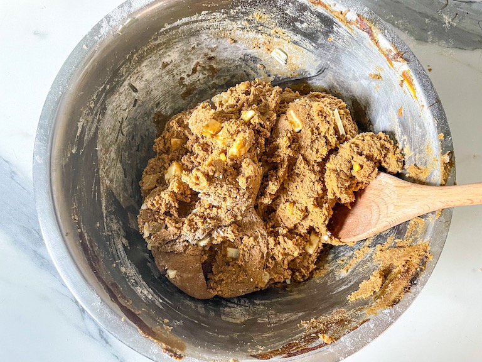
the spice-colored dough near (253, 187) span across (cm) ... 15
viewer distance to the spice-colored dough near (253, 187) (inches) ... 12
